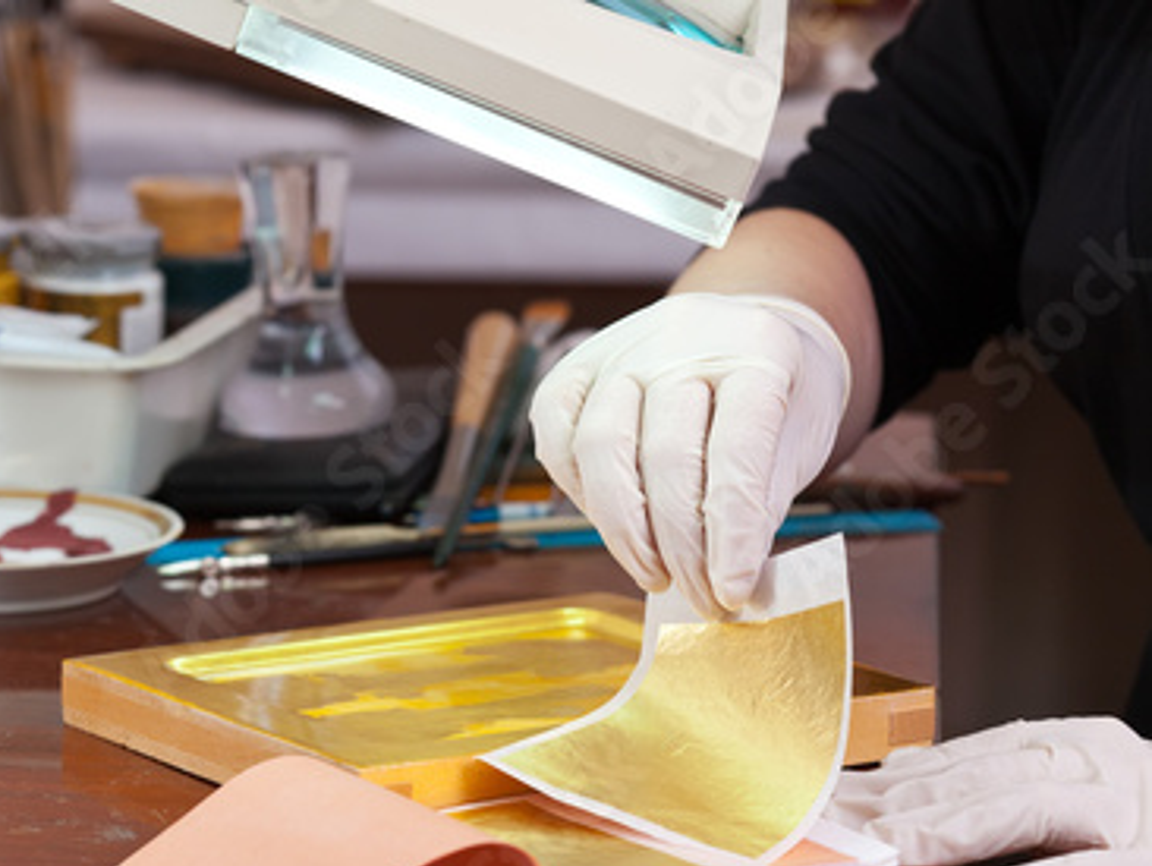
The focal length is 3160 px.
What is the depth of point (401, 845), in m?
0.871
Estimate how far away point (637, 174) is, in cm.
91.9
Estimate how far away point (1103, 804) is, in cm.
94.6
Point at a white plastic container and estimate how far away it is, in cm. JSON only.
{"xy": [33, 410], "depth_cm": 125.9}
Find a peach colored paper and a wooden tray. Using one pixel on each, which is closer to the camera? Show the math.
Peach colored paper: at (306, 858), depth: about 87.9 cm
Wooden tray: at (404, 694), depth: about 102.1 cm
Comparison: 87.9 < 102.1
Closer to the camera: peach colored paper
